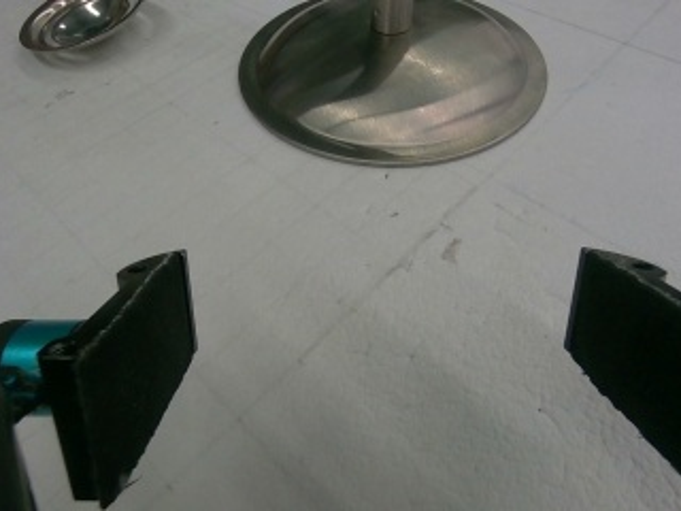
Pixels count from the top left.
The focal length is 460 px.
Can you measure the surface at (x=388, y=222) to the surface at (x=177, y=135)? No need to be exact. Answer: Somewhere around 10 cm.
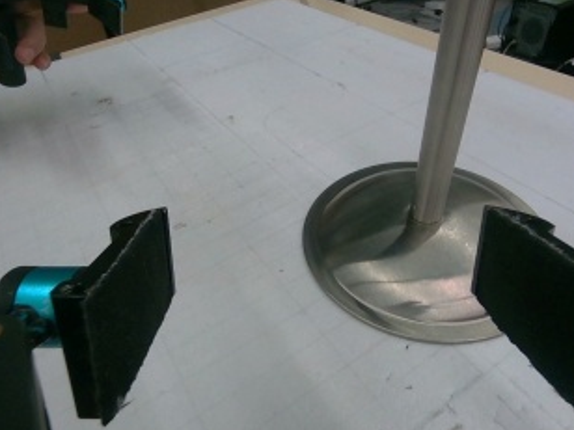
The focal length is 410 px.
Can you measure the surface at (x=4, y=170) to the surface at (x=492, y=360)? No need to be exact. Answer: Somewhere around 40 cm.
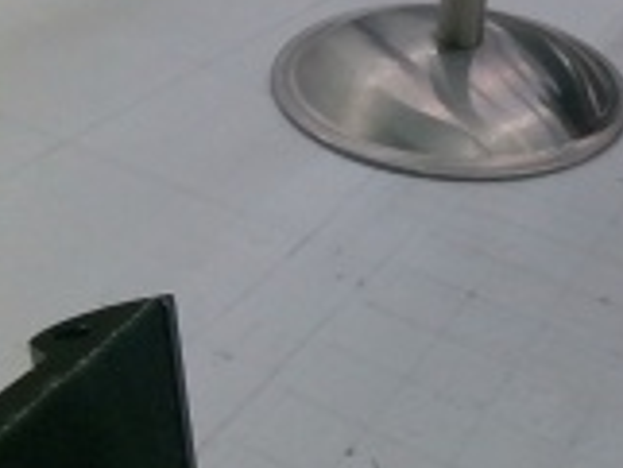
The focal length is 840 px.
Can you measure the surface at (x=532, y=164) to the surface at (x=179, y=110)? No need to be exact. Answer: Somewhere around 14 cm.
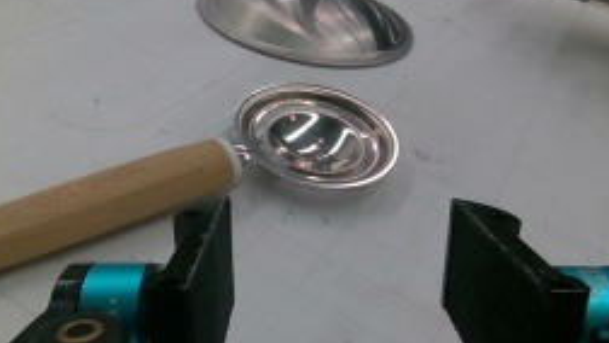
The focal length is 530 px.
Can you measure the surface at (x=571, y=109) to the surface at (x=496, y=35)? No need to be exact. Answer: Somewhere around 11 cm.
